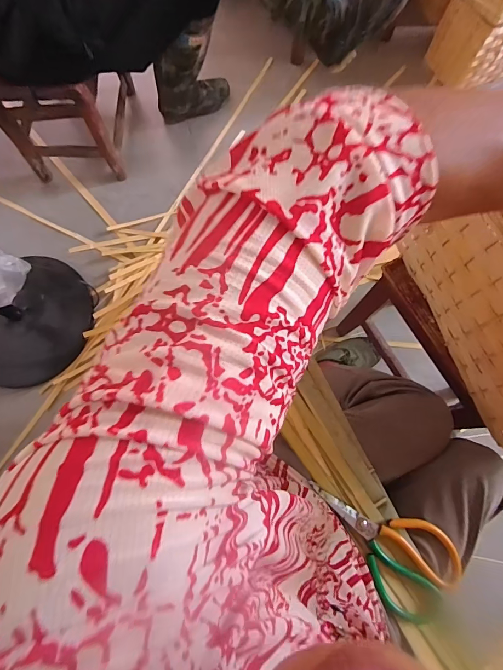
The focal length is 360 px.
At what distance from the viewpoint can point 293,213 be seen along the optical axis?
5.64 inches

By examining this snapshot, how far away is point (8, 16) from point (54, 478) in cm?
93.9

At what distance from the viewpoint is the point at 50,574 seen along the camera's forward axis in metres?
0.102

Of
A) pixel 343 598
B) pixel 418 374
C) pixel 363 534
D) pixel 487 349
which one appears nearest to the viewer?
pixel 343 598

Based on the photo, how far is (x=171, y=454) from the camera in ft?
0.400

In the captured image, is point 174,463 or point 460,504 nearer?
point 174,463

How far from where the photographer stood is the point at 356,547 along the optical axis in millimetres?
431

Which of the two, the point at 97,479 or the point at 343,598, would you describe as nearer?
the point at 97,479

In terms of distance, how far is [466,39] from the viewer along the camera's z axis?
108.3 centimetres

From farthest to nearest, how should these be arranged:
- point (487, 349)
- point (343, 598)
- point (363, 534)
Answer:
point (487, 349)
point (363, 534)
point (343, 598)

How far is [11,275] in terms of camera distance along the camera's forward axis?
799 mm

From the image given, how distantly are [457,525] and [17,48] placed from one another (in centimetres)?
113.0

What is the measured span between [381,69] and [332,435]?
1.486 metres

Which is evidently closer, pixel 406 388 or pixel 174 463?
pixel 174 463

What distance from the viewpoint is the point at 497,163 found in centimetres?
16.4

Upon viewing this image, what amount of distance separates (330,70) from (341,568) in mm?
1102

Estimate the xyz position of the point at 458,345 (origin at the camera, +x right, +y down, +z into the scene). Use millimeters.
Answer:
(312, 15, 537)

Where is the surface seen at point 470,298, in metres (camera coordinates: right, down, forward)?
(0.291, -0.049, 0.473)

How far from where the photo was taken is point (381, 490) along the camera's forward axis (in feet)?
1.476

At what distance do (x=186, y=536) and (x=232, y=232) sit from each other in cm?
11.2

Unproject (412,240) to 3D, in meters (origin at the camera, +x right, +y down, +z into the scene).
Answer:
(0.251, -0.147, 0.555)

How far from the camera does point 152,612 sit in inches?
4.21

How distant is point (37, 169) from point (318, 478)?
3.827ft
